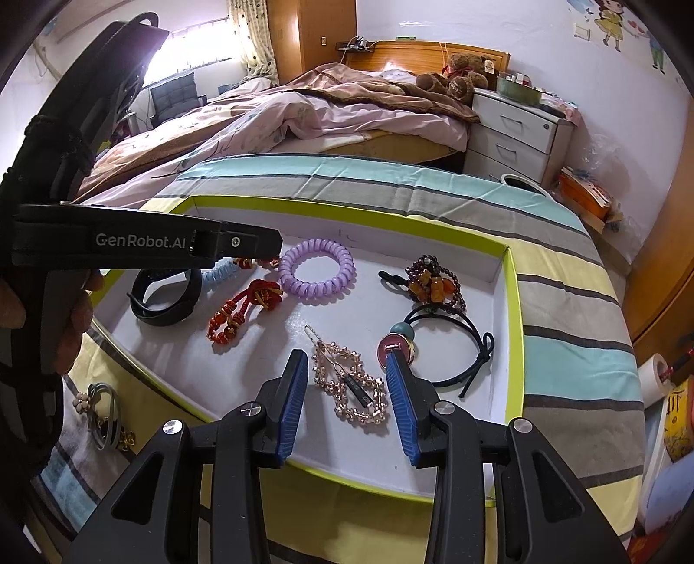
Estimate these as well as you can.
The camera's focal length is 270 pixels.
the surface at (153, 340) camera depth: 0.149 m.
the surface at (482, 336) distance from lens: 0.144 m.
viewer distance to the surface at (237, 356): 0.142 m.
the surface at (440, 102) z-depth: 0.915 m.
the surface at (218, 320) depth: 0.144 m.
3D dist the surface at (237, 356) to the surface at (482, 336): 0.145 m.
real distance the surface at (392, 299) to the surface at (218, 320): 0.107 m.
